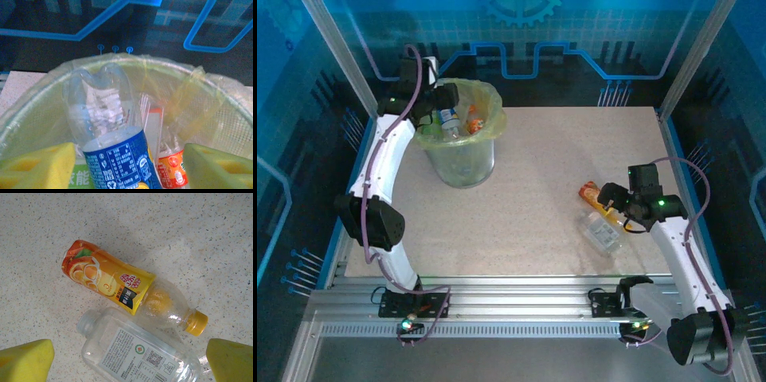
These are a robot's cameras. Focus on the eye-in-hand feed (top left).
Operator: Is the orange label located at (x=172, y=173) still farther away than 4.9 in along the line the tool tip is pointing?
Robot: No
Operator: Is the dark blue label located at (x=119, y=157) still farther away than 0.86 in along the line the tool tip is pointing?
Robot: No
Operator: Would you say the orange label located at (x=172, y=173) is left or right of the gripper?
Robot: Right
